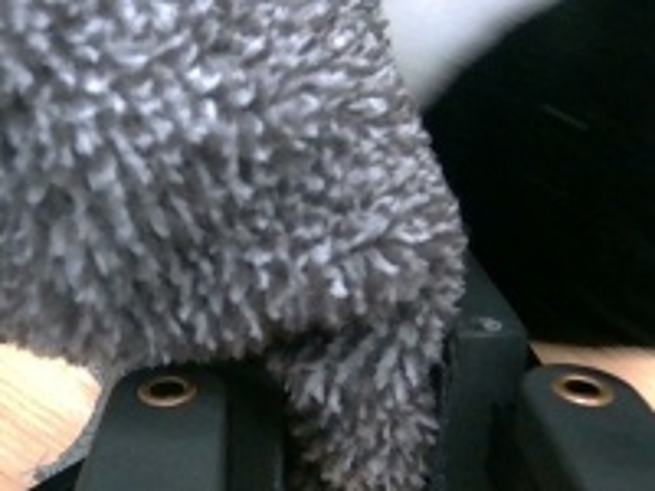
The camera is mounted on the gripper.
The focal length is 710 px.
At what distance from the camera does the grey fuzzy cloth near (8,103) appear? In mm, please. Looks like 57 millimeters.
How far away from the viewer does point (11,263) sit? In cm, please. About 6.3 centimeters.
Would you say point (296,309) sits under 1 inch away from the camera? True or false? false
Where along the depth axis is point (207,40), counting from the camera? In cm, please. The camera is 6.0 centimeters from point (207,40).
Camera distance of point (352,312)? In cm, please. About 7.2 centimeters from the camera.
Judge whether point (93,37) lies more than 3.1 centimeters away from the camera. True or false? true
